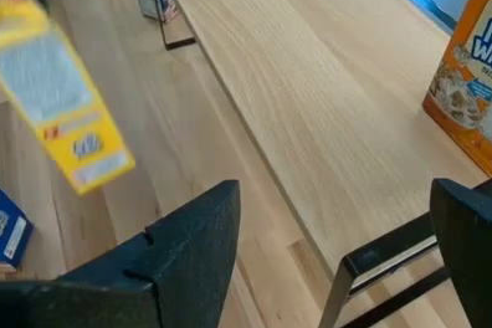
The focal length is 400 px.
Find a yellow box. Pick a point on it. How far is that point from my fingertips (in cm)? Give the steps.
Where the fingertips would meet: pixel (340, 194), depth ≈ 10.9 cm
Yellow box: pixel (27, 56), depth ≈ 21.8 cm
Ahead = object depth − fingertip depth = 21.8 − 10.9 = 10.9 cm
Right of the fingertips ≈ -16.1 cm
Down from the fingertips ≈ -5.6 cm
Distance = √(ahead² + right² + down²) = √(10.9² + (-16.1)² + (-5.6)²) = 20.2 cm
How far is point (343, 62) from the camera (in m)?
0.31
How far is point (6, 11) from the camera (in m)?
0.22
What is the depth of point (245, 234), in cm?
37.4
